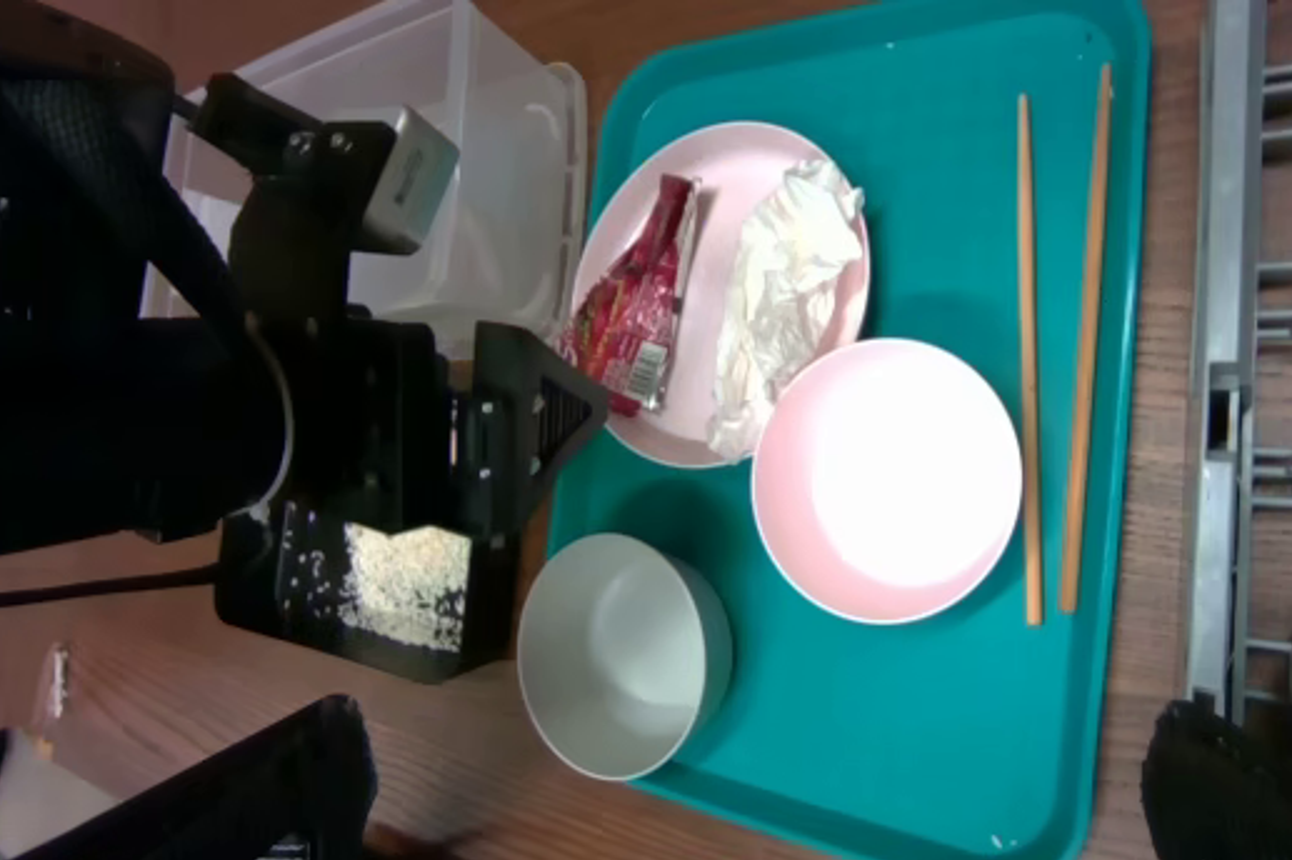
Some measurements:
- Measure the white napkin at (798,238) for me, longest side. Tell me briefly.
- Maybe 5.8 inches.
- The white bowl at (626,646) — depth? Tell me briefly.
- 17.8 inches, roughly.
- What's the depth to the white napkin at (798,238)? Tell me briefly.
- Estimated at 15.3 inches.
